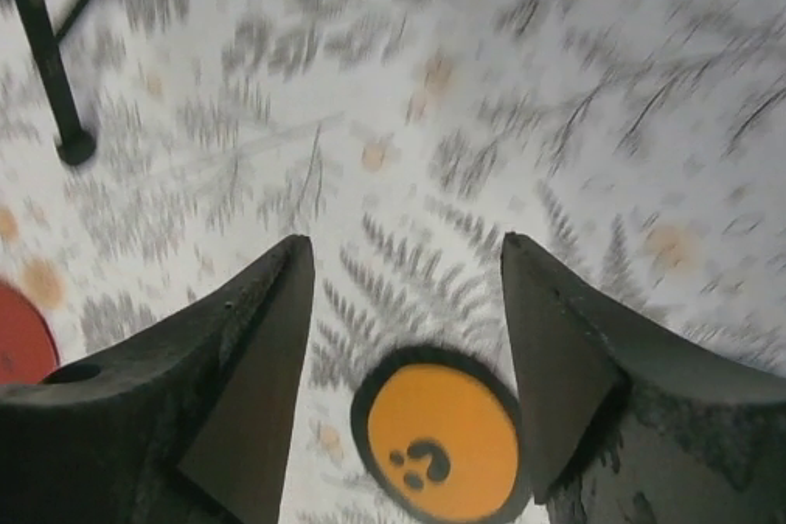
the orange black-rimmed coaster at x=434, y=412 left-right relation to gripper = right
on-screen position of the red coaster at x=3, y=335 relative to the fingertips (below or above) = below
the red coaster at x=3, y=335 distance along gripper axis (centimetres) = 9.2
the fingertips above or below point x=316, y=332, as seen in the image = above
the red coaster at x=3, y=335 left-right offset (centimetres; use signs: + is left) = 23.6
